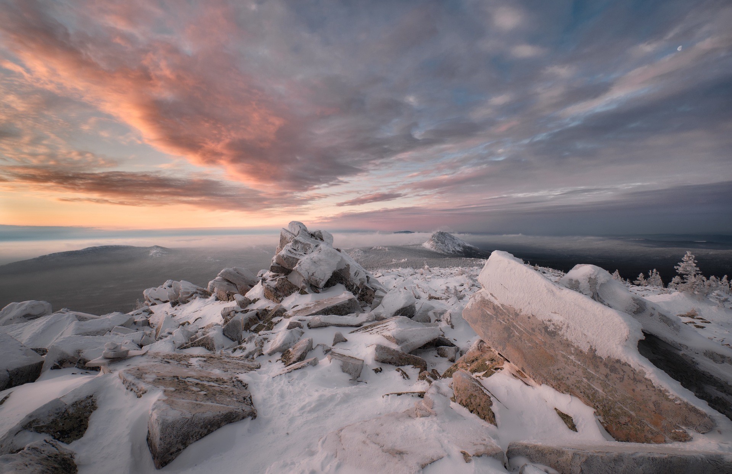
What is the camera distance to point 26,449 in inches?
150

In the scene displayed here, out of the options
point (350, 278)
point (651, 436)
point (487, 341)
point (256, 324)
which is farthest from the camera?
point (350, 278)

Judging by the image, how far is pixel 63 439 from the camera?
437 cm

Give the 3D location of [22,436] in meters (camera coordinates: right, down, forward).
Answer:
(-5.80, 3.37, 4.18)

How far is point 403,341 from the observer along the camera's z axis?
8266mm

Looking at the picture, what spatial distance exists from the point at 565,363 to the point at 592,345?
67 centimetres

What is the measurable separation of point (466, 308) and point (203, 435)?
6.67 m

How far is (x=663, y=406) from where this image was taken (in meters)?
4.30

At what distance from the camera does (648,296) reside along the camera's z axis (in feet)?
48.1

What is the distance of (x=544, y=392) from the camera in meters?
5.39

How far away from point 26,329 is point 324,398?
14.1 meters

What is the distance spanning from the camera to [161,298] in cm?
2064

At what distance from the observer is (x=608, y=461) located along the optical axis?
3506 mm

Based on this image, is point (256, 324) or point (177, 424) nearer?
point (177, 424)

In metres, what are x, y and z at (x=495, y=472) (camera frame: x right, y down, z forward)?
(1.90, 3.44, 3.63)

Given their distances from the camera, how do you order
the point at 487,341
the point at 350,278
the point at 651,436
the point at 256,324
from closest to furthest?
1. the point at 651,436
2. the point at 487,341
3. the point at 256,324
4. the point at 350,278

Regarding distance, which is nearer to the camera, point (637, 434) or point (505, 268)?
point (637, 434)

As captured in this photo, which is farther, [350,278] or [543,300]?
[350,278]

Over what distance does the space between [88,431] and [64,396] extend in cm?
100

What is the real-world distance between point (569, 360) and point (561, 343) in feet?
1.14

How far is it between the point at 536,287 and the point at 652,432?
2889 millimetres

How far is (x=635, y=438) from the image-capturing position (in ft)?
14.4

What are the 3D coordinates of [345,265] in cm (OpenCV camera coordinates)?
(-117, 164, 1441)
